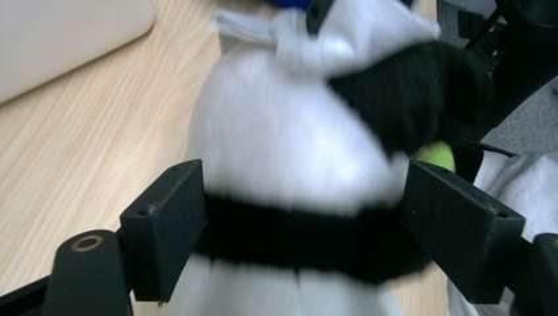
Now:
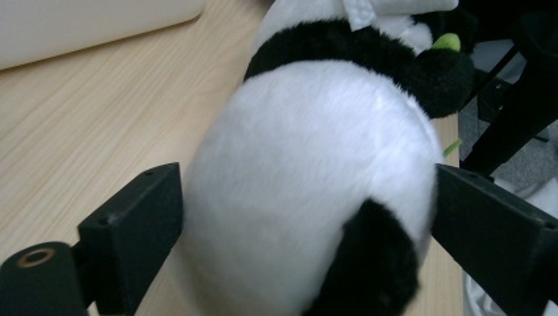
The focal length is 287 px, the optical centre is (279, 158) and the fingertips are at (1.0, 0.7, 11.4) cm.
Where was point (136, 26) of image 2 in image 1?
[83, 55]
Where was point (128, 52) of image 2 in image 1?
[81, 83]
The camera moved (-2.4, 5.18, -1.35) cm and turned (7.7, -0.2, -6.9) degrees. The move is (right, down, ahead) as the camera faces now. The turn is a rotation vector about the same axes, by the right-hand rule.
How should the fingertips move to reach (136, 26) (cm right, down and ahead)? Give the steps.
In image 1: (83, 55)
Lens distortion: small
Corrected for the turn = (83, 55) rotated by (-7.7, 0.2, 6.9) degrees = (104, 76)
Parallax in y = 76 - 26 = 50 px
Pixels from centre = 76 - 158 = -82 px
Depth = (focal length × move down - pixels from centre × move ahead) / parallax = (287 × 5.18 - (-82) × (-1.35)) / 50 = (1486.66 - 110.7) / 50 = 1375.96 / 50 = 27.5 cm
Right of the camera ≈ -13.8 cm
Down from the camera ≈ -12.8 cm
From the fingertips = (right, down, depth) - fingertips = (-13.8, -12.8, 27.5) - (1.0, 0.7, 11.4) = (-14.8, -13.5, 16.1) cm
Would closing now pinch that exact spot? no
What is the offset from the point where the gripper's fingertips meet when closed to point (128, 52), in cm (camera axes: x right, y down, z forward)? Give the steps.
In image 1: (81, 83)
Lens distortion: small
Corrected for the turn = (81, 83) rotated by (-7.7, 0.2, 6.9) degrees = (96, 101)
Parallax in y = 101 - 52 = 49 px
Pixels from centre = 101 - 158 = -57 px
Depth = (focal length × move down - pixels from centre × move ahead) / parallax = (287 × 5.18 - (-57) × (-1.35)) / 49 = (1486.66 - 76.95) / 49 = 1409.71 / 49 = 28.8 cm
Right of the camera ≈ -15.3 cm
Down from the camera ≈ -10.8 cm
From the fingertips = (right, down, depth) - fingertips = (-15.3, -10.8, 28.8) - (1.0, 0.7, 11.4) = (-16.3, -11.5, 17.4) cm
Would closing now pinch that exact spot? no
